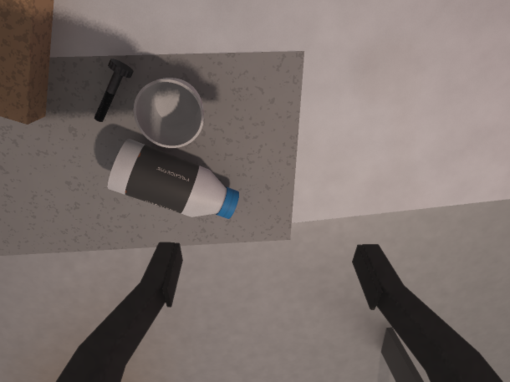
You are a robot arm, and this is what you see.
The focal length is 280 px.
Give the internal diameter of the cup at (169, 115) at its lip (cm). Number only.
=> 4.9
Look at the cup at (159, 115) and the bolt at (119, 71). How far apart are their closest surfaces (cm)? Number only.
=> 2.0
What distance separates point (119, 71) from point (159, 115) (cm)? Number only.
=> 4.7
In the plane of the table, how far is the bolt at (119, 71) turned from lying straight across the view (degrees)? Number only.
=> 56
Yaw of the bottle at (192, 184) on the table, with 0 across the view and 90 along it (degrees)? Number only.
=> 26
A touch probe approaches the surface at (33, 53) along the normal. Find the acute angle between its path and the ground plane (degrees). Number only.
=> 2
